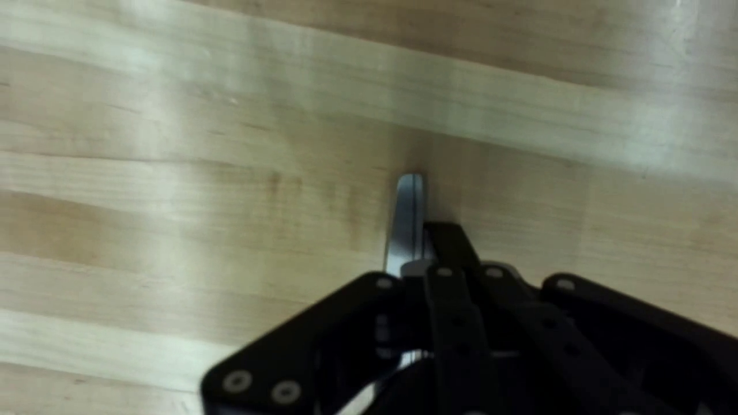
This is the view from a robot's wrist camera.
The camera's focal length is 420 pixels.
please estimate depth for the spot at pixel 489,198 around 17 centimeters
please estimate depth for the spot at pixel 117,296 around 18 centimeters
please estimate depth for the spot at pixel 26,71 around 15 centimeters
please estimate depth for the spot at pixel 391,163 around 16 centimeters
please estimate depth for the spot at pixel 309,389 around 8 centimeters
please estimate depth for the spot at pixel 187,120 around 16 centimeters
